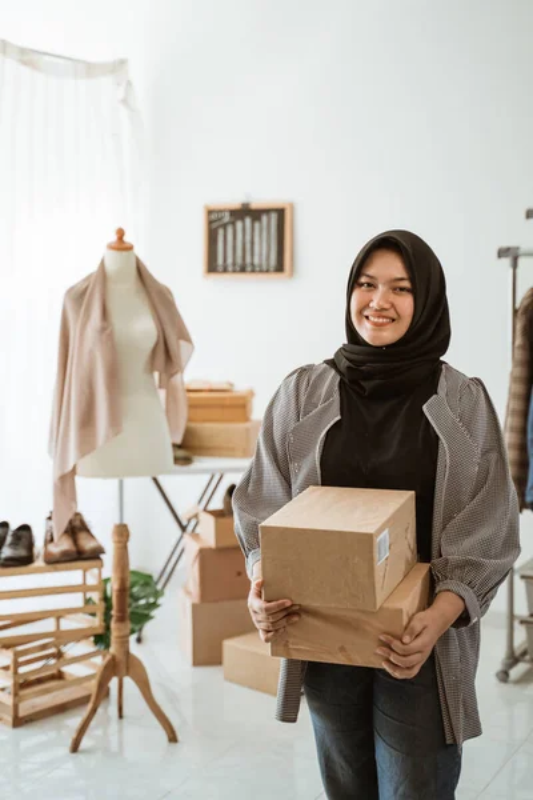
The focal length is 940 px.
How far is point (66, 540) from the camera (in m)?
3.152
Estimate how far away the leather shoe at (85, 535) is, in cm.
324.3
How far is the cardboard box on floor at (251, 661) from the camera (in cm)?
341.9
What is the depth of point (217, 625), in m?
3.643
